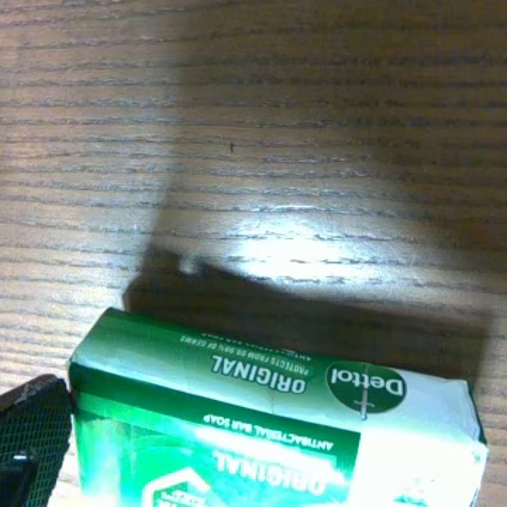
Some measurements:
Compared with the fingertips, the soap bar at [224, 421] sits off to the side by 0.011 meters left.
